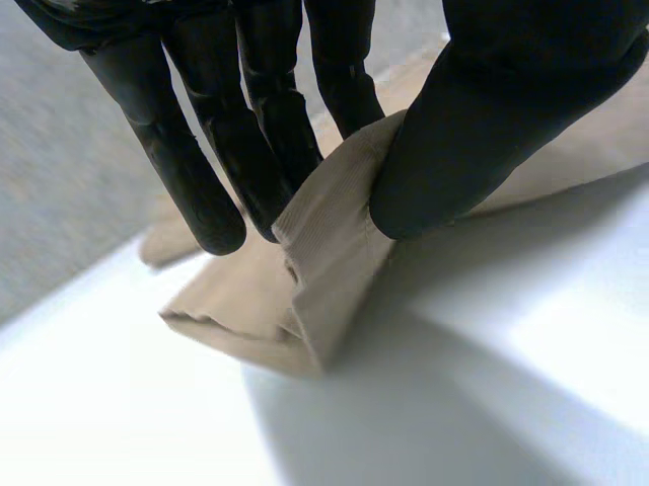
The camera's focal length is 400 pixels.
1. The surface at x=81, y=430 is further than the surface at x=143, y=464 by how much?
approx. 5.1 cm
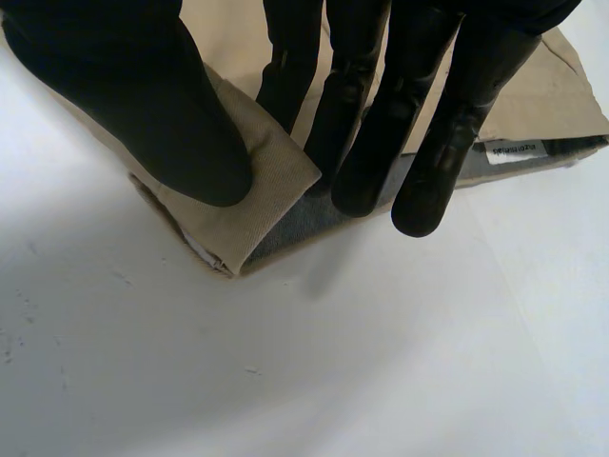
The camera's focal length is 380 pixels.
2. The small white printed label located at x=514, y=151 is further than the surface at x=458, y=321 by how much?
approx. 6.1 cm
